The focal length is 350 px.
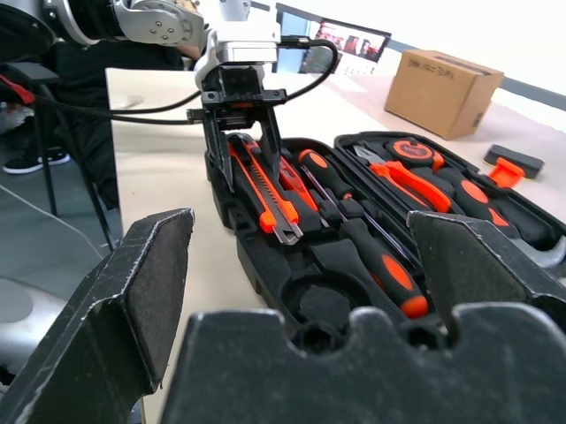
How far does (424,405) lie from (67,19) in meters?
0.399

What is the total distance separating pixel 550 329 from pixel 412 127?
57.5cm

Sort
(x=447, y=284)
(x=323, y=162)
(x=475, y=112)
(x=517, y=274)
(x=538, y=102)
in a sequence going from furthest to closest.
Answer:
(x=538, y=102) > (x=475, y=112) > (x=323, y=162) > (x=447, y=284) > (x=517, y=274)

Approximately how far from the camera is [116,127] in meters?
0.419

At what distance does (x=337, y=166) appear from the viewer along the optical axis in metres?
0.361

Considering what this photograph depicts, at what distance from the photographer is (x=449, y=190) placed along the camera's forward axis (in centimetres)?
34.5

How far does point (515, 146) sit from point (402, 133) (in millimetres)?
263

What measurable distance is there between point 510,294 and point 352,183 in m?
0.281

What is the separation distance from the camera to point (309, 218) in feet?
0.935

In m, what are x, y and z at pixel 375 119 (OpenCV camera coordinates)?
(0.166, -0.155, 0.597)

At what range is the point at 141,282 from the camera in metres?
0.063

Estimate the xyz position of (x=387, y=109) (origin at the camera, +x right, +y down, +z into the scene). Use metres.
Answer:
(0.187, -0.173, 0.595)

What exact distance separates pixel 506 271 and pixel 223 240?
9.34 inches

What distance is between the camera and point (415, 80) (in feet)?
1.792

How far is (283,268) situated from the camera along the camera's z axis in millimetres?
239

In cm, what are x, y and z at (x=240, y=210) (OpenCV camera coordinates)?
(-3.0, 0.0, 27.4)

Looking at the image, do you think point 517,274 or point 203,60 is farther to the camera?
point 203,60

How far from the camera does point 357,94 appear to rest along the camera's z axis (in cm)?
69.6

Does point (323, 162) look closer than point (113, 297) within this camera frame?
No

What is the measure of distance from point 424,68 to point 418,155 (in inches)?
8.43

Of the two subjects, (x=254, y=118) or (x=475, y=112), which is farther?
(x=475, y=112)

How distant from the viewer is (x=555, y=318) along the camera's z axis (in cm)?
5.6

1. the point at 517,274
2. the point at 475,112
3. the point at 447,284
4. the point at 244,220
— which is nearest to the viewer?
the point at 517,274
